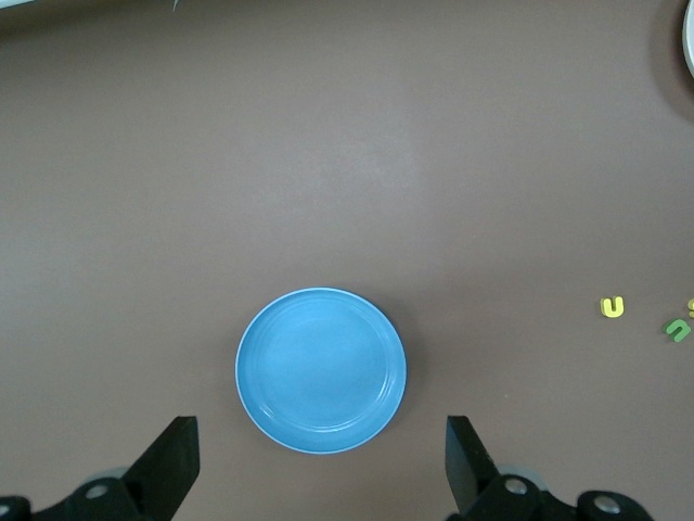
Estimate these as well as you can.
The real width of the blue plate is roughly 199mm.
